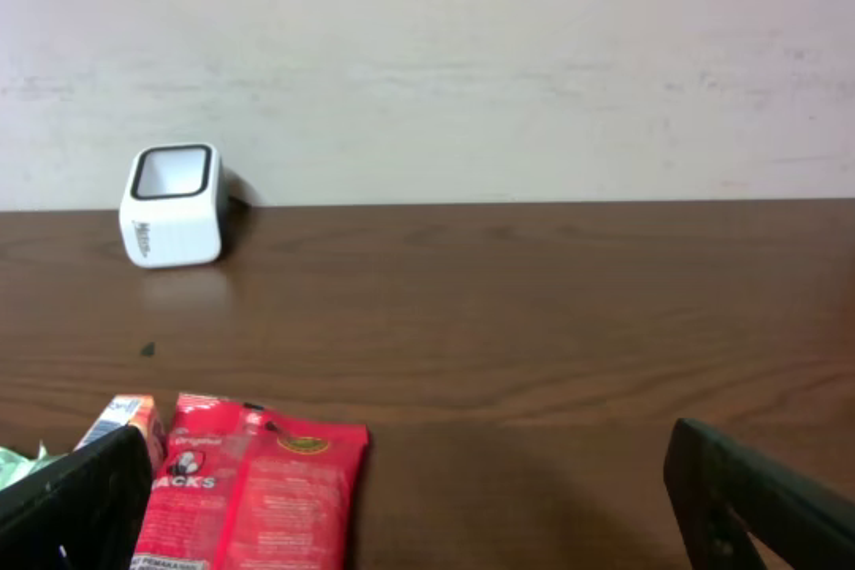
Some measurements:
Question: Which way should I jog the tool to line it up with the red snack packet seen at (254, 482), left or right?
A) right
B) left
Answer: B

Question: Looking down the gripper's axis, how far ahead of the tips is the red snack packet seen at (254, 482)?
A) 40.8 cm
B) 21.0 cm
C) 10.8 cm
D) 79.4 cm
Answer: C

